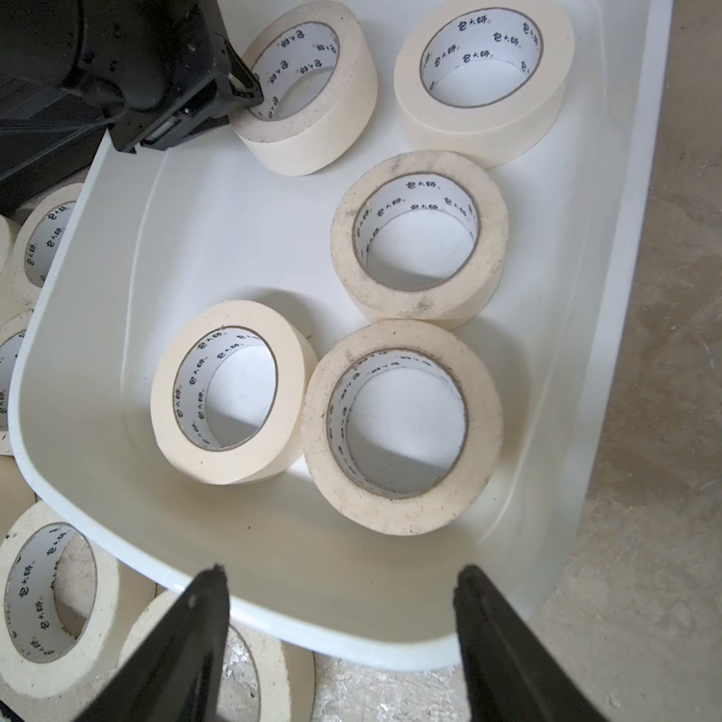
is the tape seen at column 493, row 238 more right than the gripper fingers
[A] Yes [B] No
A
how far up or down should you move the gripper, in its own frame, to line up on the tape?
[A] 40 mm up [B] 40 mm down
A
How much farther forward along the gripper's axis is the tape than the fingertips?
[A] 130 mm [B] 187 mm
B
